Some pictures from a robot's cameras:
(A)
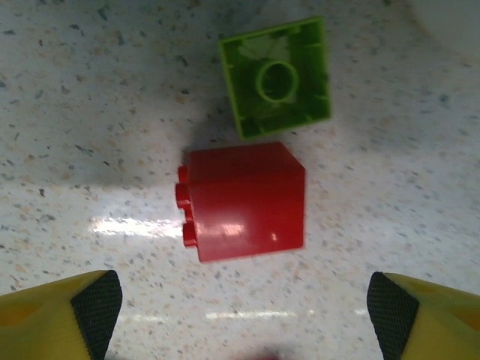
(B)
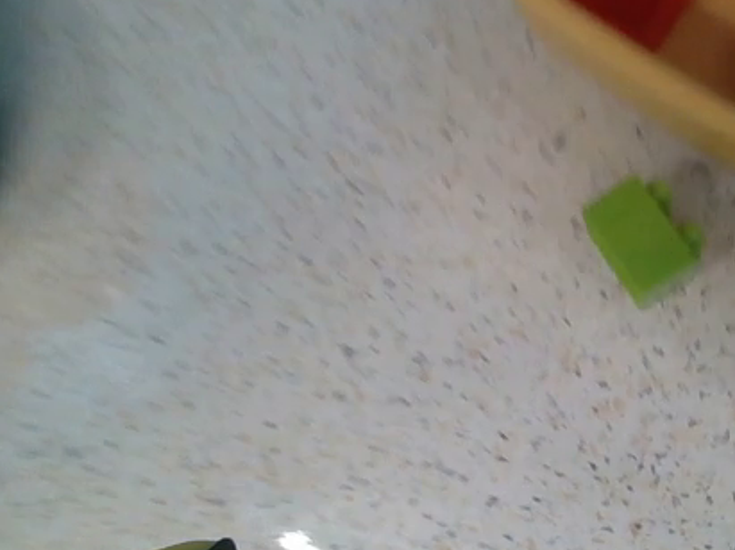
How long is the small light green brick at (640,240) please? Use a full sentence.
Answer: The physical length of the small light green brick at (640,240) comes to roughly 3.3 centimeters.
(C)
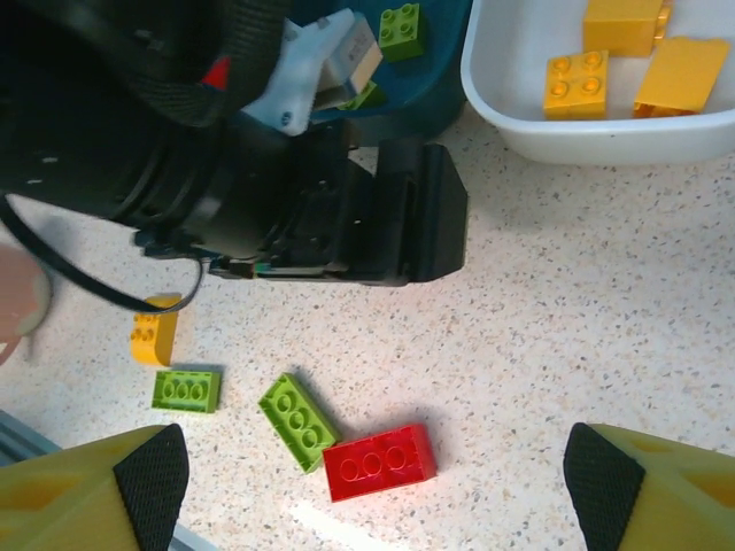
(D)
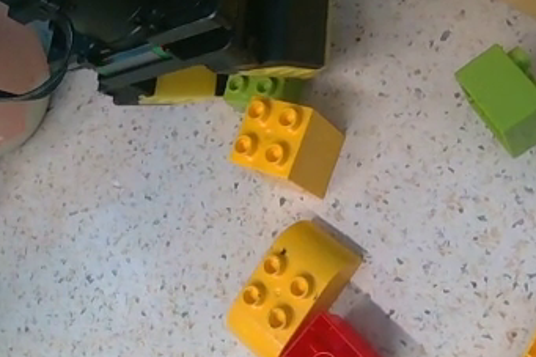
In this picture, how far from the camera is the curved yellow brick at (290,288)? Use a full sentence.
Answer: Measured from the camera, the curved yellow brick at (290,288) is 25.6 centimeters away.
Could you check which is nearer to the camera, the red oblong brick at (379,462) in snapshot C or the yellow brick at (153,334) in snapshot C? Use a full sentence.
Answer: Between the red oblong brick at (379,462) in snapshot C and the yellow brick at (153,334) in snapshot C, the one that comes first in depth is the red oblong brick.
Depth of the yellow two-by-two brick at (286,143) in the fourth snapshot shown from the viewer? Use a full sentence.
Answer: The yellow two-by-two brick at (286,143) in the fourth snapshot shown has a depth from the camera of 25.6 centimeters.
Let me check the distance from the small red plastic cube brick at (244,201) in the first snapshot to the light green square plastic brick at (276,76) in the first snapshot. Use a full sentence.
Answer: The real-world distance between the small red plastic cube brick at (244,201) in the first snapshot and the light green square plastic brick at (276,76) in the first snapshot is approximately 4.4 centimeters.
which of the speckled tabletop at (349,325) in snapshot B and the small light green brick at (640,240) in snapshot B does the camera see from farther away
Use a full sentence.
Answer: Between the small light green brick at (640,240) in snapshot B and the speckled tabletop at (349,325) in snapshot B, the one that lies farther from the camera is the speckled tabletop.
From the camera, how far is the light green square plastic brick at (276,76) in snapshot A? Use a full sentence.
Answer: Looking through the camera, the light green square plastic brick at (276,76) in snapshot A is about 9.9 centimeters away.
